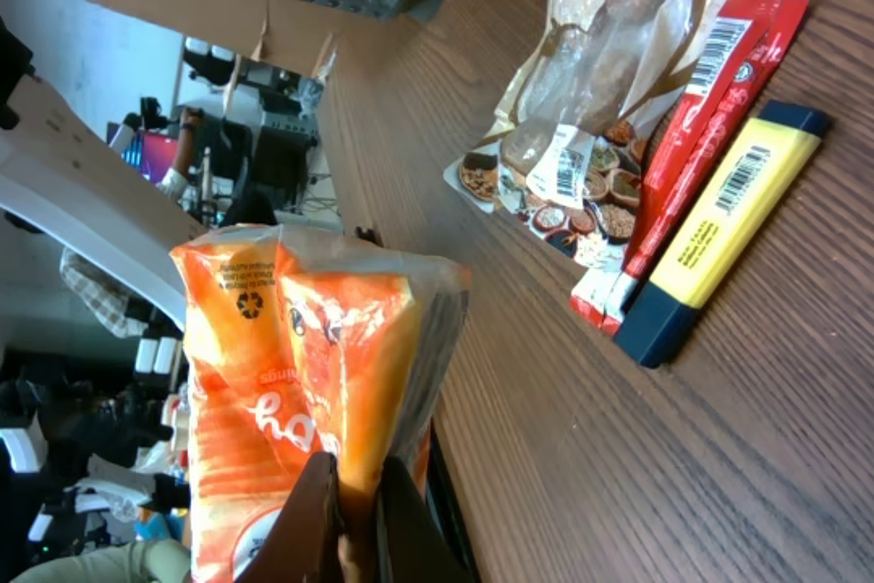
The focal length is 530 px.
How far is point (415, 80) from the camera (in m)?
0.55
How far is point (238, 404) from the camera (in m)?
0.11
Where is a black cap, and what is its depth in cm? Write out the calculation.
Pixel: (654, 329)
Endpoints: (637, 360), (672, 298)
Apparent span = sqrt((672 - 637)**2 + (360 - 298)**2) = 71 px
True span ~ 3.1 cm
Depth = focal length * true span / apparent span = 530 * 3.1 / 71 = 23.1 cm
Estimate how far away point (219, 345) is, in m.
0.11
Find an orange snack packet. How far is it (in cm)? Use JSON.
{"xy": [280, 395], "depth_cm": 10.7}
